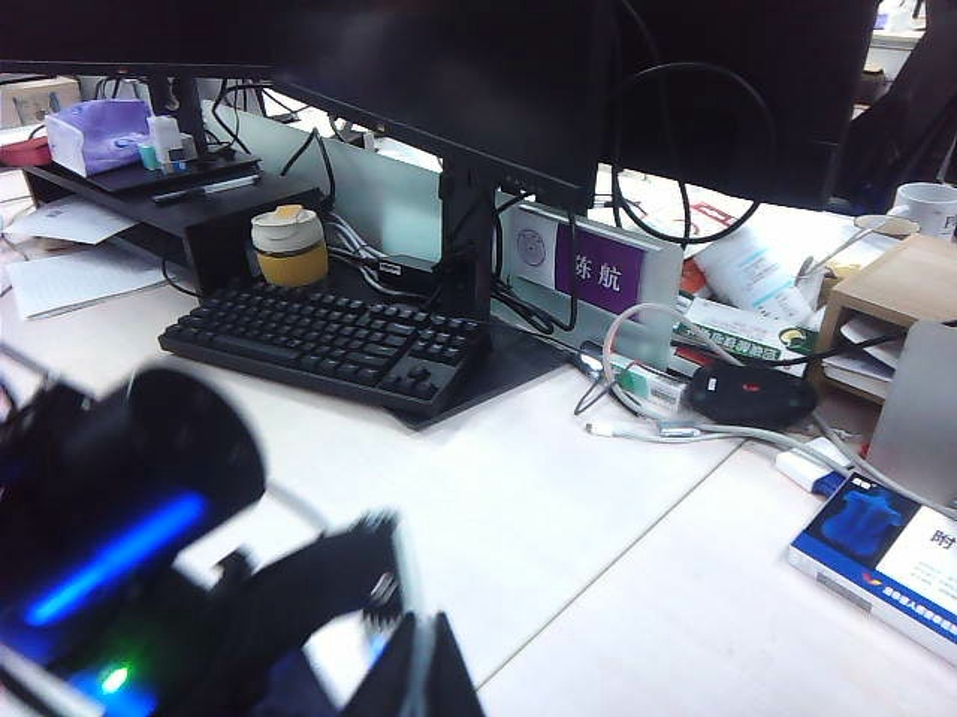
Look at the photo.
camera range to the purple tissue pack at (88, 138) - 91 centimeters.
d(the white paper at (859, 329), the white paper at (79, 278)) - 96 centimeters.
